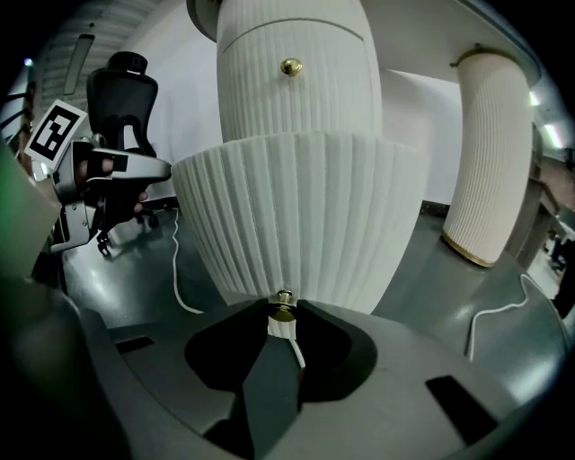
drawer position in the image:
(x=296, y=216)
real distance the surface at (x=172, y=257) to the surface at (x=406, y=278):
0.740 m
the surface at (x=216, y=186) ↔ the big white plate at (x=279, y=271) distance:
Not in this picture
